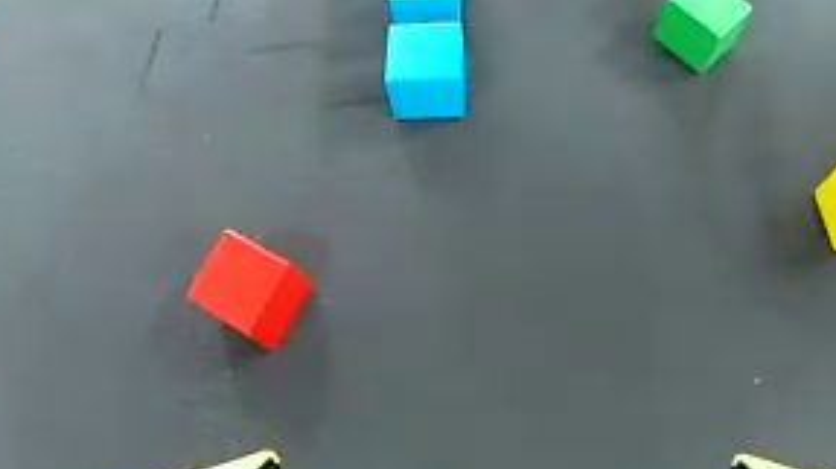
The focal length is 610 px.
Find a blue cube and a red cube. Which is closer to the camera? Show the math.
Blue cube: pixel (426, 53), depth ≈ 23.5 cm
Red cube: pixel (251, 286), depth ≈ 20.2 cm
Compare the depths: 20.2 < 23.5
Answer: red cube
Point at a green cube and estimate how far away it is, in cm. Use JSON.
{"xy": [703, 16], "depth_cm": 24.6}
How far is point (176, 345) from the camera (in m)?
0.222
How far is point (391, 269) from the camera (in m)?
0.235
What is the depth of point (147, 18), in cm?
28.0
